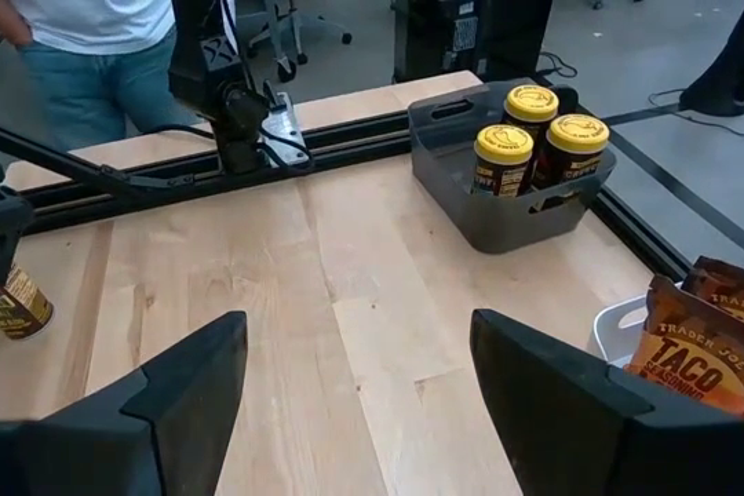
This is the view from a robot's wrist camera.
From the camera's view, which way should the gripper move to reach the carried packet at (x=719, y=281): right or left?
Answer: Right
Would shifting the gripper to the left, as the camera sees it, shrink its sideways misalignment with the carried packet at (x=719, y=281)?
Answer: No
